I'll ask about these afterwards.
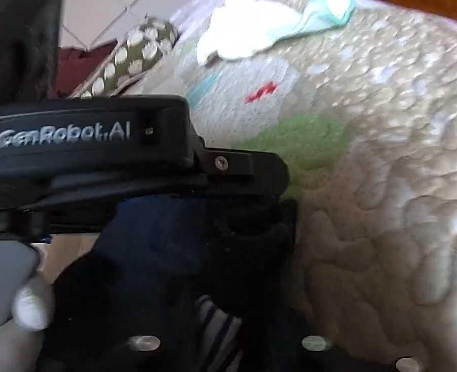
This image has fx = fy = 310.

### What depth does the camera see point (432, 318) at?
7.5 centimeters

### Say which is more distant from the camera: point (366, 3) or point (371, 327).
point (366, 3)

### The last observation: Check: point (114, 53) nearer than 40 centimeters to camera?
no

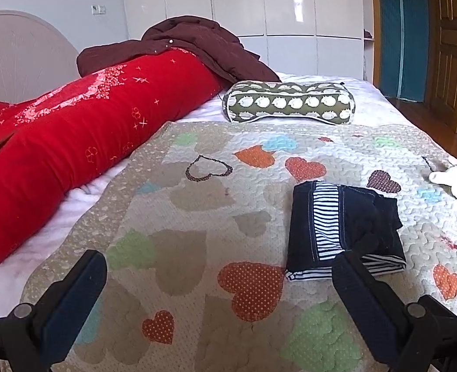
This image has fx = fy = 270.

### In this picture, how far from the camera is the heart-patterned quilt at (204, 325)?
28.2 centimeters

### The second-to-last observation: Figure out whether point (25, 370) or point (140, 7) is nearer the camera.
point (25, 370)

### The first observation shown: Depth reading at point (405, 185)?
10.9 centimeters

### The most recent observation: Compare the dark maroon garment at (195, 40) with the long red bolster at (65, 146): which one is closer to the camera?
the long red bolster

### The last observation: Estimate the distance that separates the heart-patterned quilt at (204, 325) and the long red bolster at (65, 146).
43.9 centimeters

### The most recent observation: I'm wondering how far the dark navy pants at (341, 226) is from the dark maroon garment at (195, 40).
88.3 centimeters

